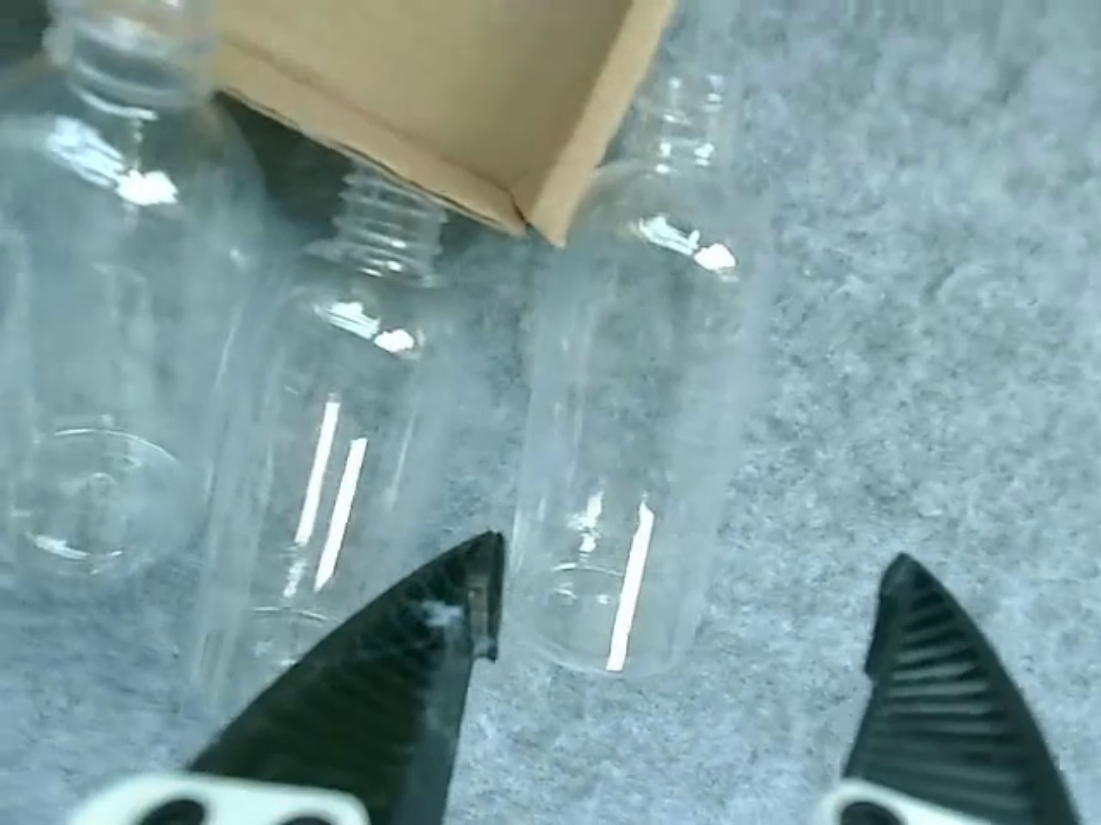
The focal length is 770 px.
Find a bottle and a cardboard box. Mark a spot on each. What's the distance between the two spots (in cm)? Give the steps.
Bottle: pixel (131, 205), depth: about 16.1 cm
Cardboard box: pixel (491, 102), depth: about 15.2 cm
Difference across the image: about 7.7 cm
Depth difference = 16.1 - 15.2 = 0.9 cm
Distance = sqrt(difference across the image^2 + depth difference^2) = sqrt(7.7^2 + 0.9^2) = 7.8 cm
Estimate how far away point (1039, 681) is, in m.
0.199
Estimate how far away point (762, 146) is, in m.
0.157
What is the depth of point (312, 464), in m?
0.179
